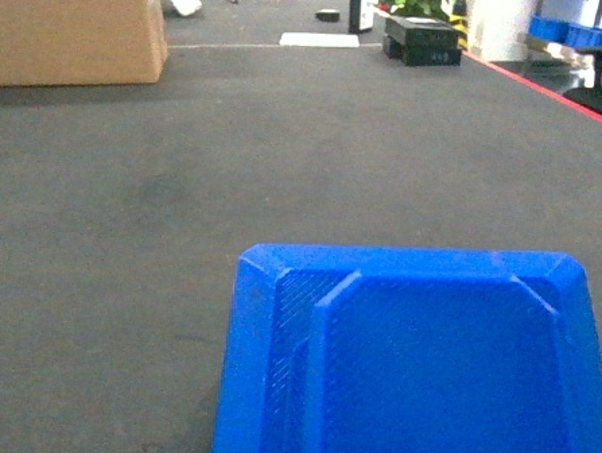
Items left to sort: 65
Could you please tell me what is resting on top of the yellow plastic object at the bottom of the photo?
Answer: That plastic object is blue, not yellow.
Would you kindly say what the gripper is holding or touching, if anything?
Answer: No gripper fingers can be made out in the photo, so I can't see it holding or touching anything.
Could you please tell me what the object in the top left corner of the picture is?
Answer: A brown cardboard box.
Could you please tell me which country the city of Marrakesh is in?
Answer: Marrakesh is in Morocco.
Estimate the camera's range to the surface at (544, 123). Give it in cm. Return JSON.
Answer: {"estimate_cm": 92.1}
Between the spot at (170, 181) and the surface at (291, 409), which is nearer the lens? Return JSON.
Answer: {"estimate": "surface at (291, 409)"}
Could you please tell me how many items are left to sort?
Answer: There are 65 items left to sort.
